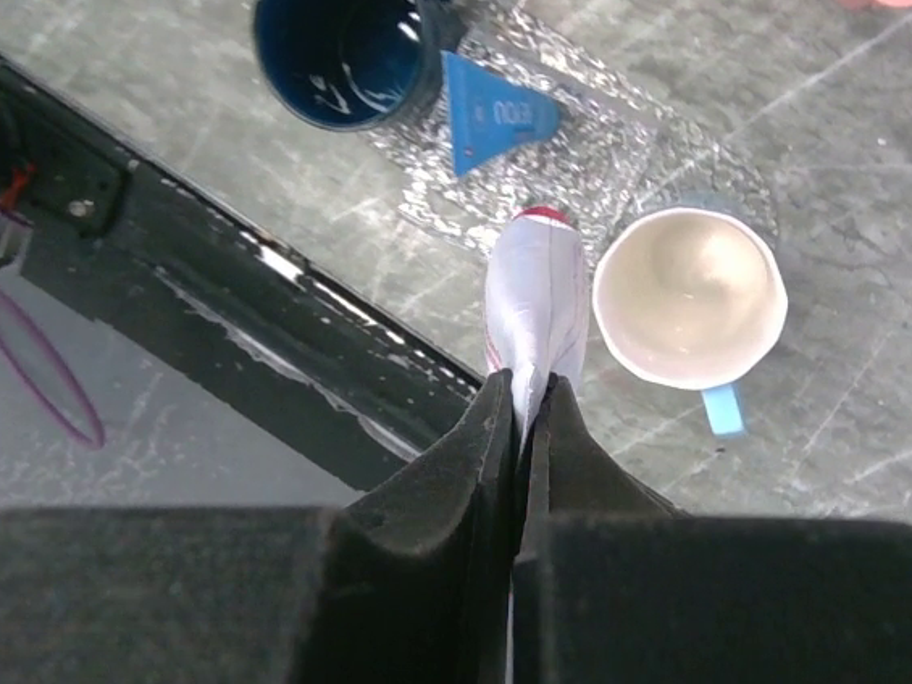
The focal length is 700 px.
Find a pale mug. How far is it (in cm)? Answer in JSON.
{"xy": [688, 292], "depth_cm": 34.1}
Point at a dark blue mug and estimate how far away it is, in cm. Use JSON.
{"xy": [351, 8], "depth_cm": 39.8}
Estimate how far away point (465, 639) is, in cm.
6.0
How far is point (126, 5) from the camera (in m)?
0.44
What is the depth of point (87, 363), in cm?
50.6
